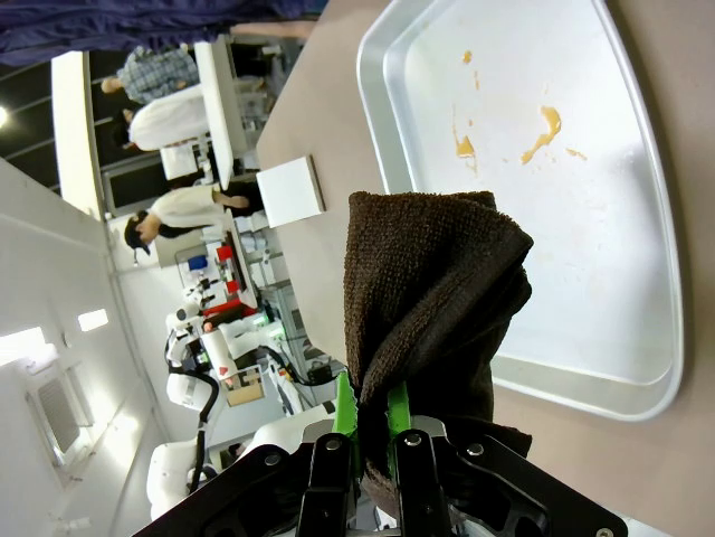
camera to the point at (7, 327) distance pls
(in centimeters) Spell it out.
two hundred four centimetres
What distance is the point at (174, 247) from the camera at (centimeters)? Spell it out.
five hundred twenty-four centimetres
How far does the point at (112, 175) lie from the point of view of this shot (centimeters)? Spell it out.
five hundred twelve centimetres
